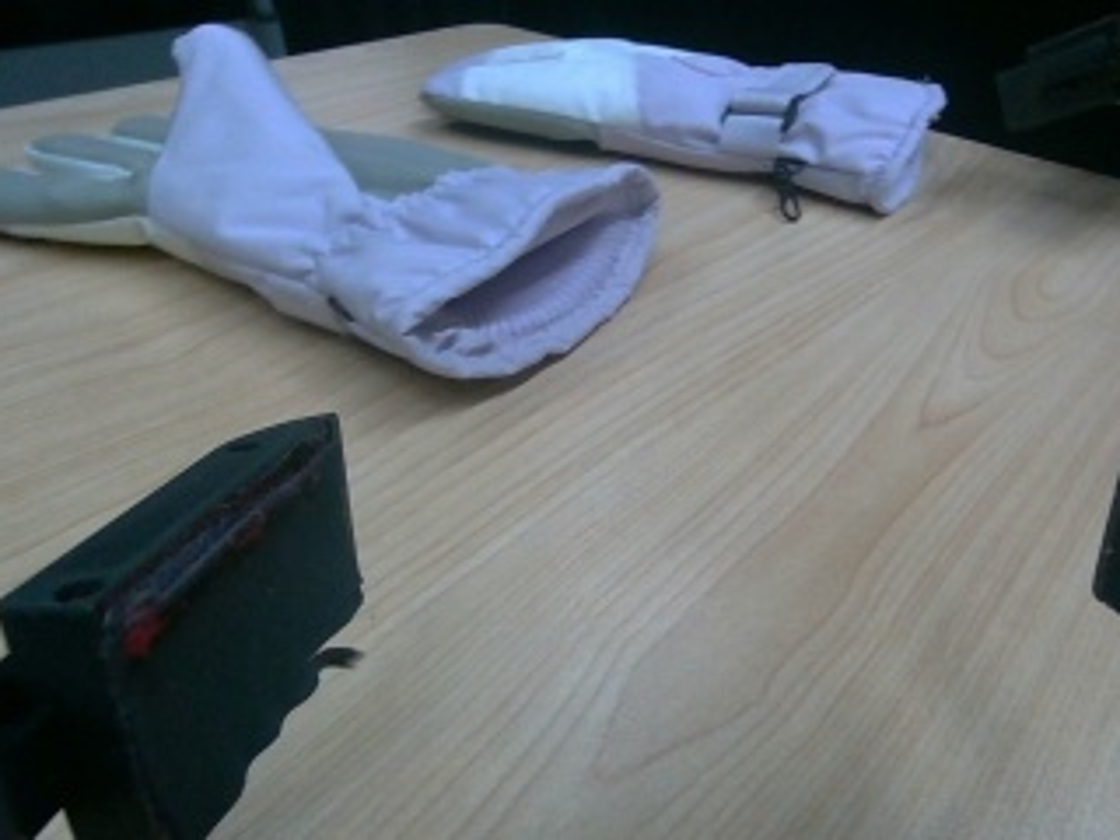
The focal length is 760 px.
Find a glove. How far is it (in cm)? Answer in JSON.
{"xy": [820, 127], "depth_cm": 31.0}
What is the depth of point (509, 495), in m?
0.18
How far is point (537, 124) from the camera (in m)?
0.35
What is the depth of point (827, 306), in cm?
25.7
